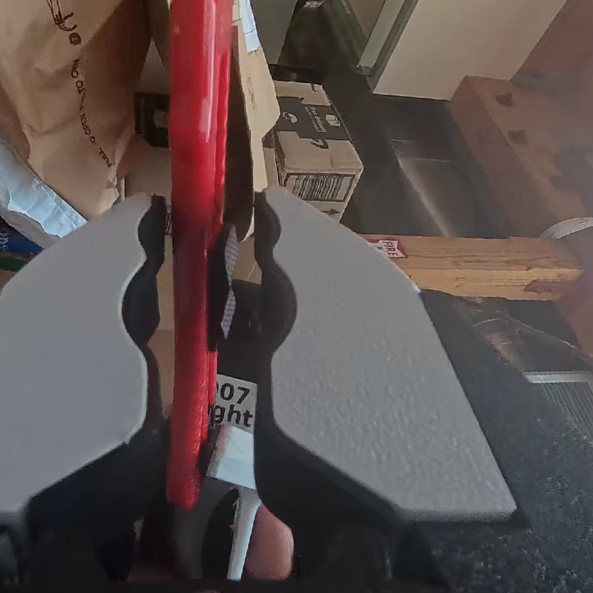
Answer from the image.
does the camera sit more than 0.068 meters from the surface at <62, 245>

Yes.

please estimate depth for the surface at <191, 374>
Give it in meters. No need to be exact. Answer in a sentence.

The z-distance from the camera to the surface at <191, 374> is 0.15 meters.

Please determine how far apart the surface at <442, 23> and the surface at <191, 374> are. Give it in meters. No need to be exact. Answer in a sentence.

The distance separating the surface at <442, 23> and the surface at <191, 374> is roughly 3.15 meters.

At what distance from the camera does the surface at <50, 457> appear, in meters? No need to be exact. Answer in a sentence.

In this image, the depth of the surface at <50, 457> is roughly 0.07 meters.

